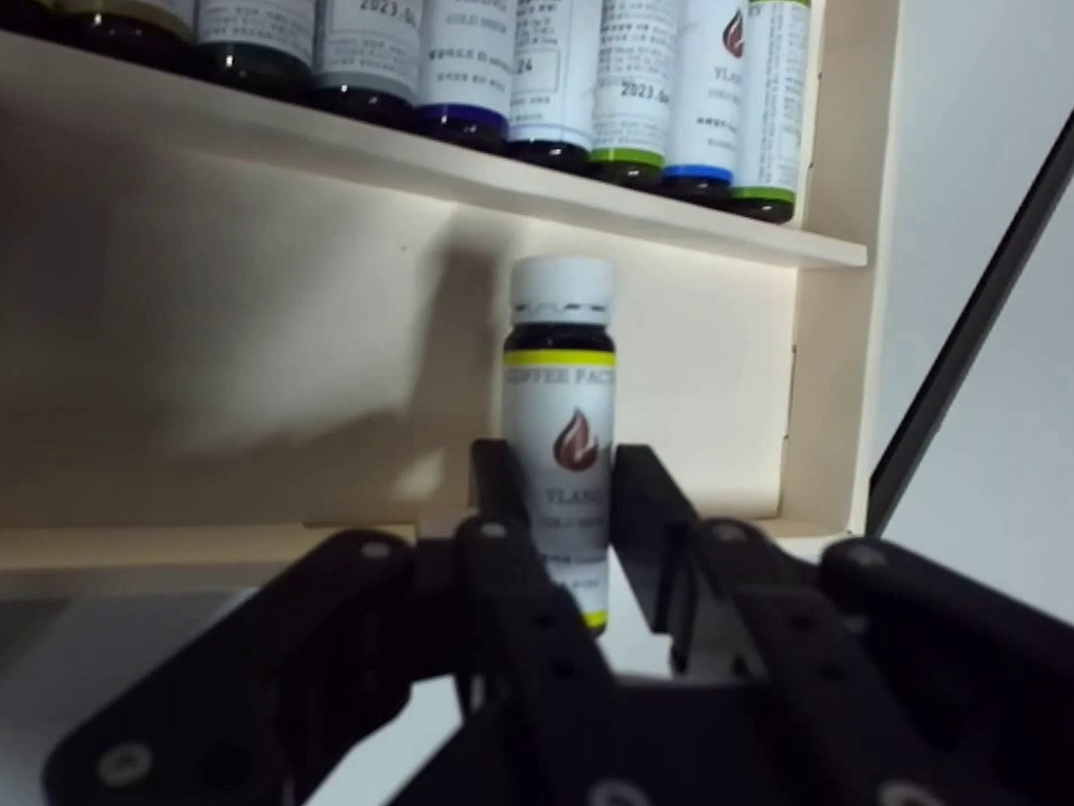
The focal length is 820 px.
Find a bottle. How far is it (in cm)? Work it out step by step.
Position in the image: (558, 415)
Endpoints: (508, 443), (614, 446)
Span in the image = sqrt((614 - 508)^2 + (446 - 443)^2) = 106 px
Actual span ≈ 2.1 cm
Depth = focal length * actual span / span in the image = 820 * 2.1 / 106 = 16.2 cm
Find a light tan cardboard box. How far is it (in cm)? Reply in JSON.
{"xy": [355, 155], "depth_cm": 16.8}
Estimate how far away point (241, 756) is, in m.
0.084
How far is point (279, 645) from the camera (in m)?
0.098
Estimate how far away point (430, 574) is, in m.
0.124
